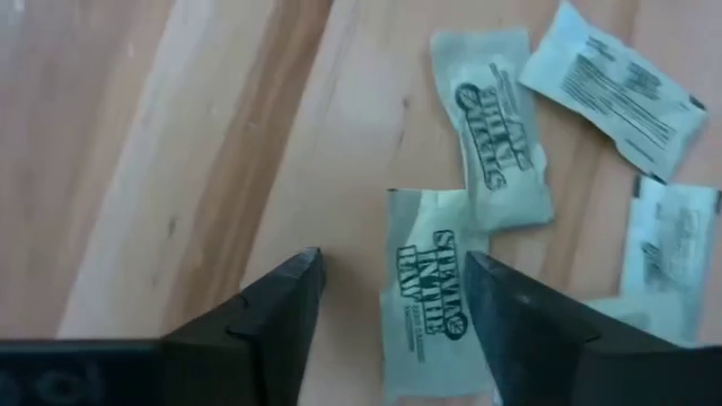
**Question:** How far back from the lens is the spot at (236, 222), in centimeters? Just the number.
**Answer:** 10.2

**Question:** How far back from the lens is the spot at (698, 93), in centimeters? Just the number.
**Answer:** 12.0

**Question:** How far back from the lens is the spot at (425, 365), in centimeters? Just the number.
**Answer:** 10.7

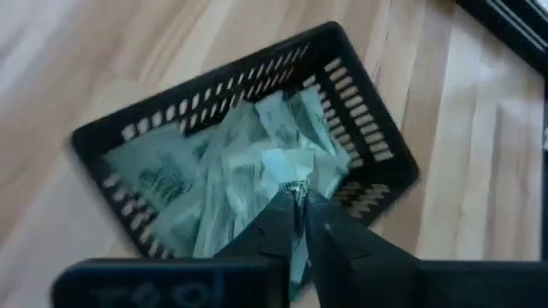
**Question:** How far back from the lens is the spot at (226, 36), in centimeters? Just the number.
**Answer:** 19.7

**Question:** How far back from the lens is the spot at (364, 154), in centimeters? Just the number.
**Answer:** 19.4

**Question:** How far back from the lens is the spot at (486, 50), in centimeters? Just the number.
**Answer:** 33.5

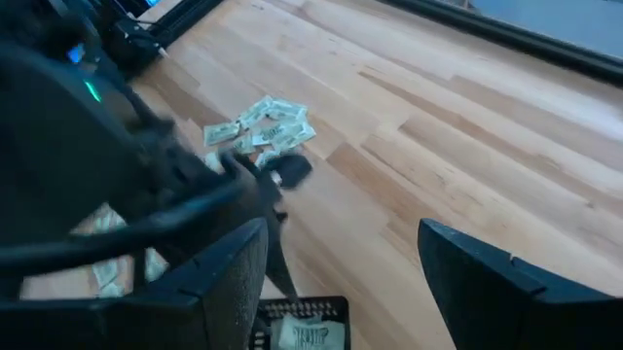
**Question:** How far back from the lens is the spot at (333, 297), in centimeters? Just the number.
**Answer:** 28.6

**Question:** How far back from the lens is the spot at (451, 262), in centimeters? Just the number.
**Answer:** 8.5

**Question:** How far back from the lens is the spot at (548, 188), in centimeters? Just the number.
**Answer:** 32.9

